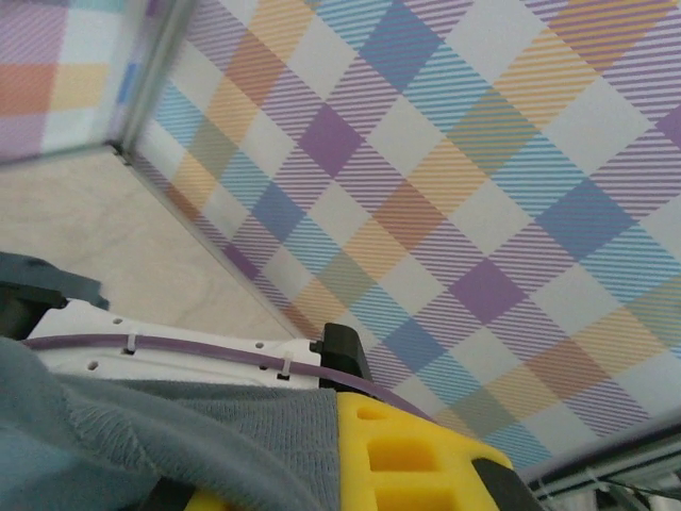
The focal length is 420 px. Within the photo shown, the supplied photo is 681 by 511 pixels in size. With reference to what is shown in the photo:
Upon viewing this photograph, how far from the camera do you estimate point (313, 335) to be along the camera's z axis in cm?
84.7

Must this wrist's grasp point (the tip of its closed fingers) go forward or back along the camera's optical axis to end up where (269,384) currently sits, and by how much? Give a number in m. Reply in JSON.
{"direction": "forward", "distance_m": 0.170}

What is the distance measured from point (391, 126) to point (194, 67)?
372 mm

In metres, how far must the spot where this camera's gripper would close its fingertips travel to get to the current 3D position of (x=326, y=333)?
0.213

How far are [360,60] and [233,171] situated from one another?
311mm

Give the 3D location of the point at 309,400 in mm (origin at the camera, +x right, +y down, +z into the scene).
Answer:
(-5, 29, 84)

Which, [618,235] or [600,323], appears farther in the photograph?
[600,323]

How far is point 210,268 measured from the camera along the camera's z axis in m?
0.754

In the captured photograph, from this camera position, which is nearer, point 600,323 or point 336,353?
point 336,353

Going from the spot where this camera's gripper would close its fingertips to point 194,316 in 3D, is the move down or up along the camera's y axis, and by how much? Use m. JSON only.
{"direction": "down", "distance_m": 0.061}

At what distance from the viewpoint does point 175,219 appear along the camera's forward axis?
777mm

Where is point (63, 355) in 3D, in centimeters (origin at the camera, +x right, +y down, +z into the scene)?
(-16.1, 5.8, 24.5)

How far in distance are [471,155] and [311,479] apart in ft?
1.958

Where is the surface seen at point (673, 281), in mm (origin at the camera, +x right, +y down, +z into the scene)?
(450, 33, 549)

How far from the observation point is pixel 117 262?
0.652 meters

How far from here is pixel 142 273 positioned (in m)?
0.666

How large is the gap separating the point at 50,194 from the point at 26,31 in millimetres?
232

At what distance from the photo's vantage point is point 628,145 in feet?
1.679

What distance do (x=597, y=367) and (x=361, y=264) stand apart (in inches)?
15.89

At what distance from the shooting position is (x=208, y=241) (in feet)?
2.660

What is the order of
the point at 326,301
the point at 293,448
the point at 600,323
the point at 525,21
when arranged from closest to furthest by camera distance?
the point at 293,448
the point at 525,21
the point at 600,323
the point at 326,301

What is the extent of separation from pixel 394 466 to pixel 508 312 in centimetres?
64.9

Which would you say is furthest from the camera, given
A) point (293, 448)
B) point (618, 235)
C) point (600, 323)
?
point (600, 323)

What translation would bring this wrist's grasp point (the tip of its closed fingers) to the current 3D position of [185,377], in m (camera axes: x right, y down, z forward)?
(-0.091, 0.038, 0.160)

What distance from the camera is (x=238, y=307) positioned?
737 millimetres

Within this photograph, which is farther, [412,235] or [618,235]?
[412,235]

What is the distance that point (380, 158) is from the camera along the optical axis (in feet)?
2.139
